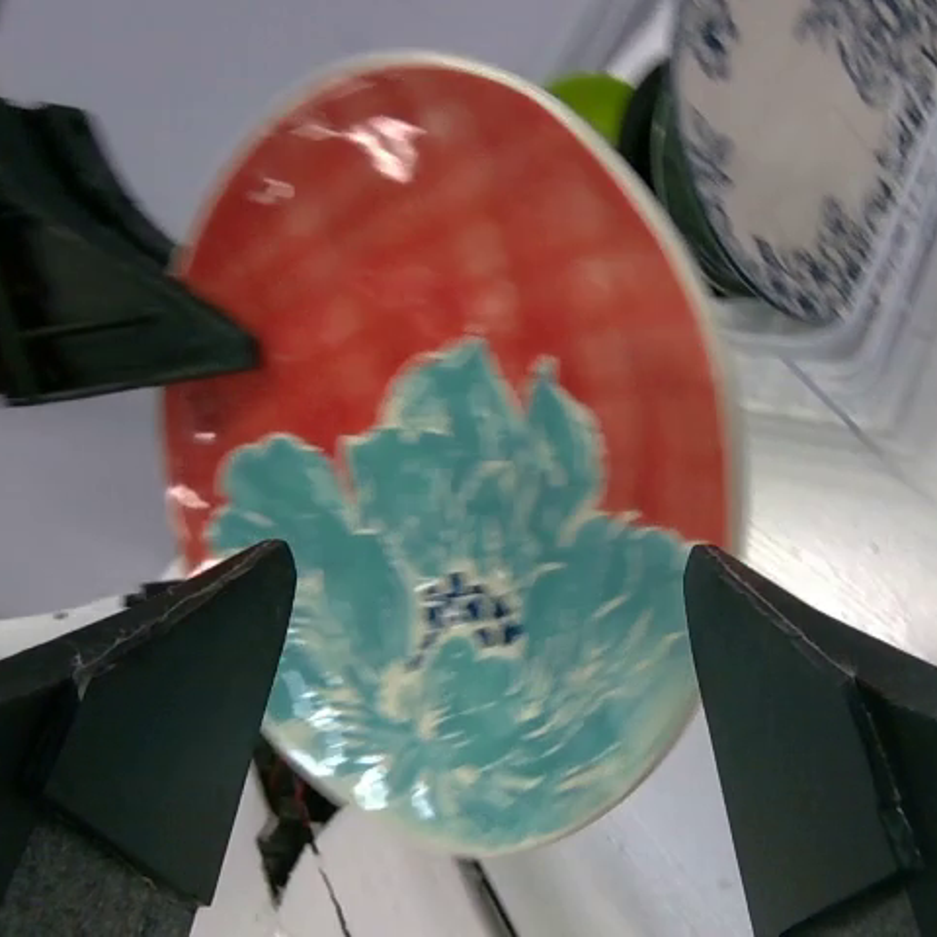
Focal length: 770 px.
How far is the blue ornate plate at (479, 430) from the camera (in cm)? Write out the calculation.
Real size ≈ 20.6 cm
Edges: (389, 60), (511, 849)
Apparent size = √((511 - 389)² + (849 - 60)²) = 798 px
Distance = focal length × real size / apparent size = 770 × 20.6 / 798 = 19.9 cm
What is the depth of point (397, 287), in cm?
22.2
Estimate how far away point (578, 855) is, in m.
0.410
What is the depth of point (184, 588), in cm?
11.4
